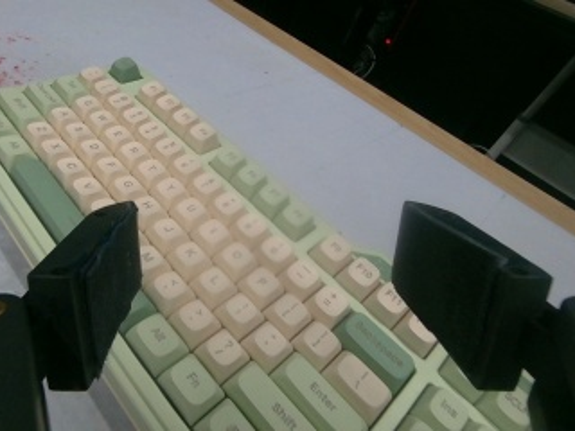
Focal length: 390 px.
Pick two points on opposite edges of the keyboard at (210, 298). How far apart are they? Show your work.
Actual size ≈ 14.0 cm
Endpoints: (124, 407), (294, 195)
Apparent size = √((294 - 124)² + (407 - 195)²) = 272 px
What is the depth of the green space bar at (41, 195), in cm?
19.5
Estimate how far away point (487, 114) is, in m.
1.448
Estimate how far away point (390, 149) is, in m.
0.372
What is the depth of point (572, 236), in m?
0.343
